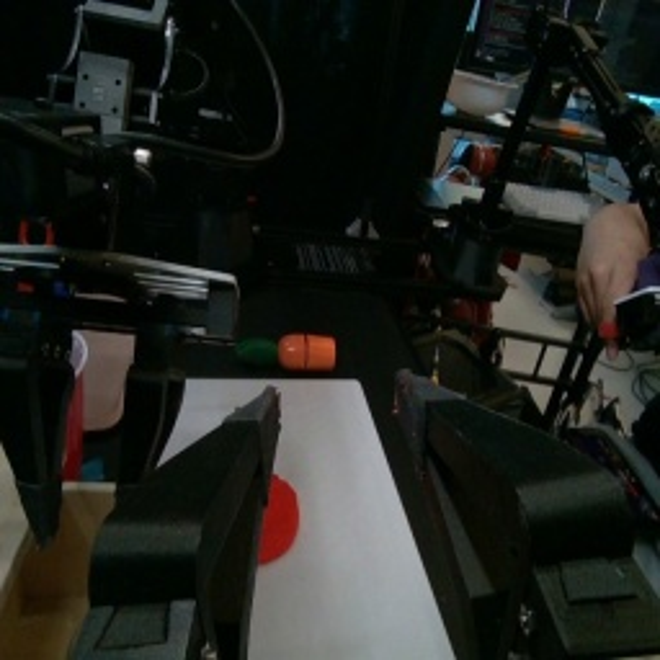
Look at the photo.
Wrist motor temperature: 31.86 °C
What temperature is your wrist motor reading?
Your wrist motor is reading 31.86 °C.
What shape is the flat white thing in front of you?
It is rectangular.
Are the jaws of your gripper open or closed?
Your gripper's jaws are open.
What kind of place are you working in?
A cluttered robotics lab or workshop
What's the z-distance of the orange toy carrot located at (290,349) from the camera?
18.0 inches.
